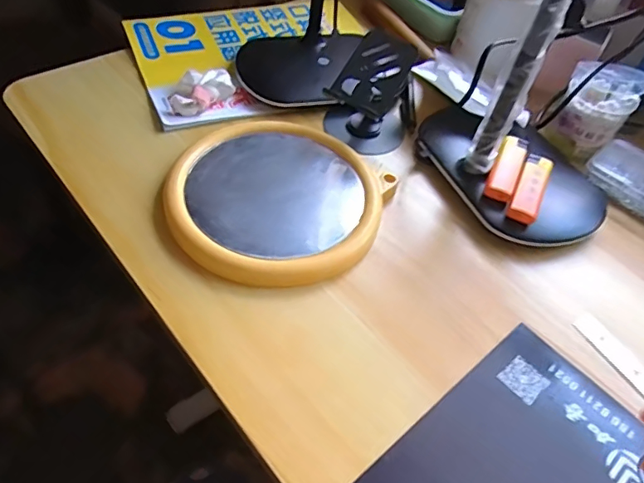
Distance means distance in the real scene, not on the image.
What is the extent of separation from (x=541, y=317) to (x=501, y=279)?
0.139ft

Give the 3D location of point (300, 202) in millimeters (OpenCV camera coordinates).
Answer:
(-19, -34, 430)

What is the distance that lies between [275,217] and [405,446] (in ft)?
0.65

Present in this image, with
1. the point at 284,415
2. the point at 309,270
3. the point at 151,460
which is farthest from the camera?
the point at 151,460

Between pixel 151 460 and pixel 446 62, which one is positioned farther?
pixel 151 460

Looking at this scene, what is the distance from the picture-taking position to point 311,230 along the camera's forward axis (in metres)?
0.41

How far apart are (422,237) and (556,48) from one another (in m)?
0.28

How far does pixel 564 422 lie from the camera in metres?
0.35

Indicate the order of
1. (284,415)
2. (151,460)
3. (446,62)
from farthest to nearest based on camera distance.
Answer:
(151,460)
(446,62)
(284,415)

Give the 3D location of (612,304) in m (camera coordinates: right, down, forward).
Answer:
(0.231, 0.051, 0.419)

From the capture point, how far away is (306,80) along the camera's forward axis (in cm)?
54.4

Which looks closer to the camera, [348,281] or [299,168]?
[348,281]

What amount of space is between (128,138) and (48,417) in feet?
3.10

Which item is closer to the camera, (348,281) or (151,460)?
(348,281)

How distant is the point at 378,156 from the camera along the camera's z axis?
509 millimetres

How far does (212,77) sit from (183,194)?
0.545 ft

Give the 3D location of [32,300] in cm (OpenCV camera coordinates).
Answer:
(-72.9, 14.7, 124.1)

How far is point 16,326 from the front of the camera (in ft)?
3.94

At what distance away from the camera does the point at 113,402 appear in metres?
1.17

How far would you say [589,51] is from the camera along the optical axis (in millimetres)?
554

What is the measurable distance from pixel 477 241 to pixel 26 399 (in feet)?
3.67

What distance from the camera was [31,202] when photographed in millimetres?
1306

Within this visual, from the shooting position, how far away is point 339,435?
0.33 metres
